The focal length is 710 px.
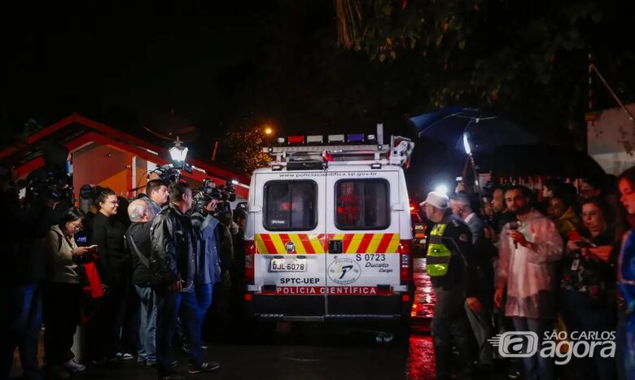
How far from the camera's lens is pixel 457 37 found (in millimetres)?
9594

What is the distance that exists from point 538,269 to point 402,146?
3221 mm

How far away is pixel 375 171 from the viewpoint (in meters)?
8.78

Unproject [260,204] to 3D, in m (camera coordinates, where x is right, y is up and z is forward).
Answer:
(-0.72, -0.19, 8.98)

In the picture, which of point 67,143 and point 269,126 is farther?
point 269,126

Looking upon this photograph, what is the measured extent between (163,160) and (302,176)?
8.67 meters

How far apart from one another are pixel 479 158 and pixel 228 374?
16.5ft

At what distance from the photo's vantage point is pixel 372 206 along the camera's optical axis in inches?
347

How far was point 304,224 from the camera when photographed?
29.2ft

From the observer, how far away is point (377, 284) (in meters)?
8.66

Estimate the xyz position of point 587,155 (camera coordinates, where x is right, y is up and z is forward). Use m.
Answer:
(3.37, 0.43, 8.80)

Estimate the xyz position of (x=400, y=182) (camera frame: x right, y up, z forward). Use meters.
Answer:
(1.03, 0.09, 8.71)

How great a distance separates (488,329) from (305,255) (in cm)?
248

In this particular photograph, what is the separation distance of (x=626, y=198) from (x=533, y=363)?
7.15 ft

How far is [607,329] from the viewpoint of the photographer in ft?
19.8

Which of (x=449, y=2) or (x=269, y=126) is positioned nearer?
(x=449, y=2)

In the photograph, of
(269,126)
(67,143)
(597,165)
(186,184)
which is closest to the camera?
(186,184)

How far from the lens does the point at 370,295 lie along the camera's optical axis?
8.68 m

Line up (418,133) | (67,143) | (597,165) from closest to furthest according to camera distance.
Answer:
(597,165), (418,133), (67,143)

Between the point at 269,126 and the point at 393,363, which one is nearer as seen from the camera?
the point at 393,363

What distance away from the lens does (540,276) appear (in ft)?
20.2

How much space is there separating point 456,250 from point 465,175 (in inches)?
227

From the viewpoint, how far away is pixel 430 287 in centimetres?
1493
